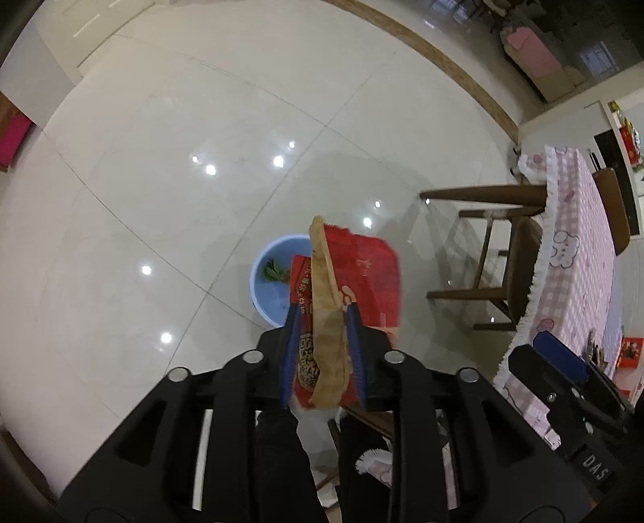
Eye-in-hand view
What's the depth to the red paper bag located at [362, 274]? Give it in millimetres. 153 millimetres
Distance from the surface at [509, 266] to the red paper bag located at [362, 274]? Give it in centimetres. 72.1 centimetres
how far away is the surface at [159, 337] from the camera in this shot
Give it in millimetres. 715 millimetres
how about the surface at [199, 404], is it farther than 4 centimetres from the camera Yes
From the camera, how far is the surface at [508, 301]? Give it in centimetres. 58.3 centimetres
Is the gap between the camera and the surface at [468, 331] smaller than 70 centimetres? No
